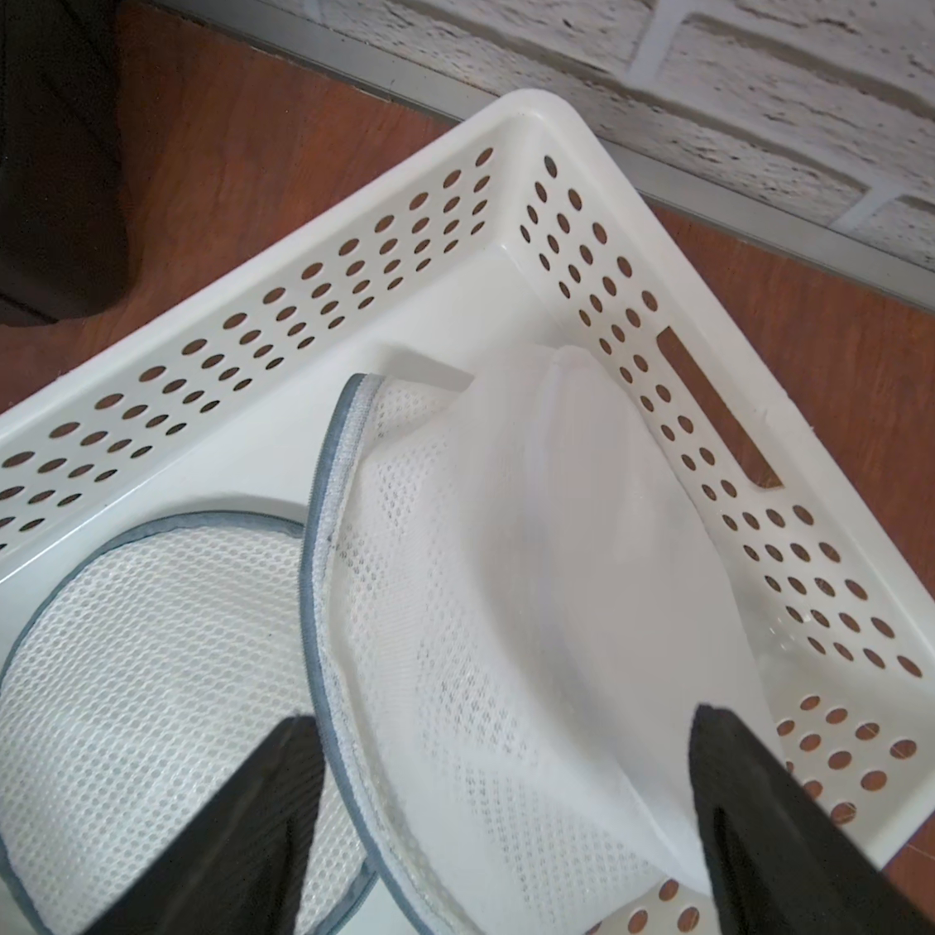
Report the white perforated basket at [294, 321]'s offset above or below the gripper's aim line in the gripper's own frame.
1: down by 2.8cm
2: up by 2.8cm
2
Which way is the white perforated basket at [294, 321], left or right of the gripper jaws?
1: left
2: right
1
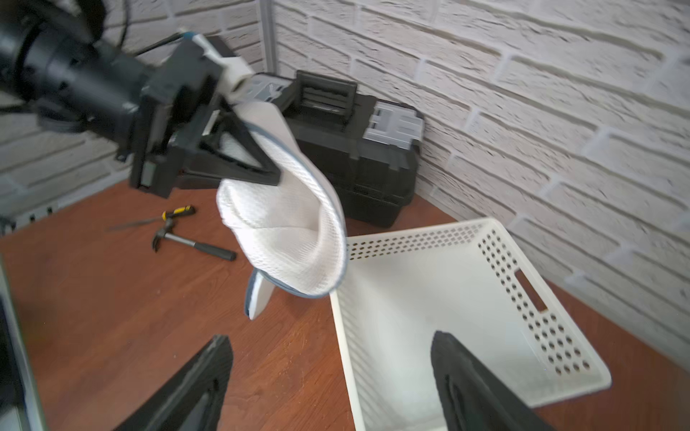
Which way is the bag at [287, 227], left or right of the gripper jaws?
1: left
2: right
1
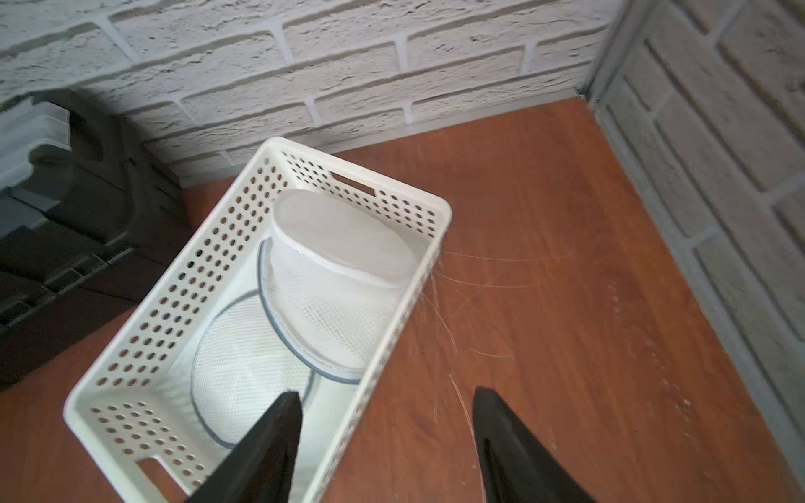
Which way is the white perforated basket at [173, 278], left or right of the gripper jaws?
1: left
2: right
1
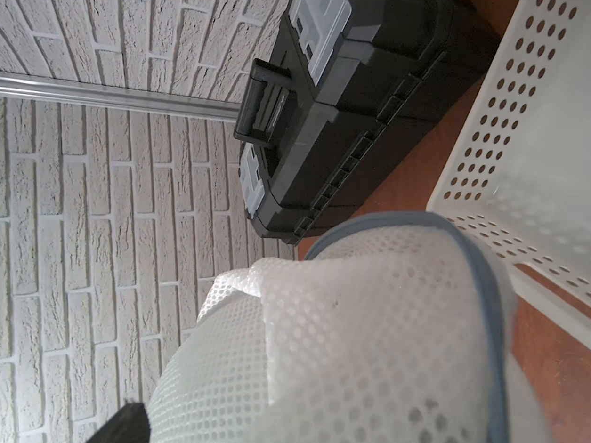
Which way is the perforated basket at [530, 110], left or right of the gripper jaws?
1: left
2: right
2
